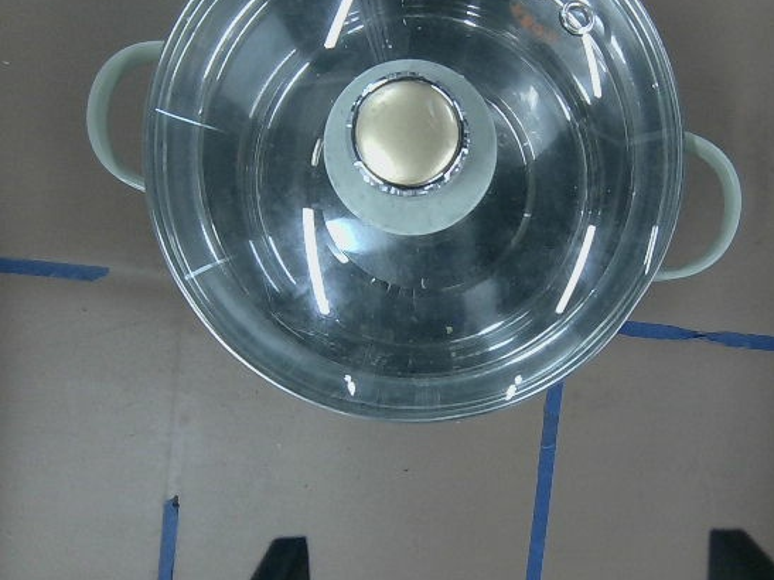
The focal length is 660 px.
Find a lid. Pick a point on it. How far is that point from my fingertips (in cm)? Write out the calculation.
Where the fingertips would meet: at (504, 546), depth ≈ 16.0 cm
Lid: at (413, 171), depth ≈ 23.9 cm
Forward = object depth - fingertip depth = 23.9 - 16.0 = 7.9 cm
Right of the fingertips ≈ -2.7 cm
Down from the fingertips ≈ -10.8 cm
Total distance = √(forward² + right² + down²) = √(7.9² + (-2.7)² + (-10.8)²) = 13.7 cm
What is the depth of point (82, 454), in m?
0.434
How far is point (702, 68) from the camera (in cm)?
42.6
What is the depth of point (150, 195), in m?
0.292
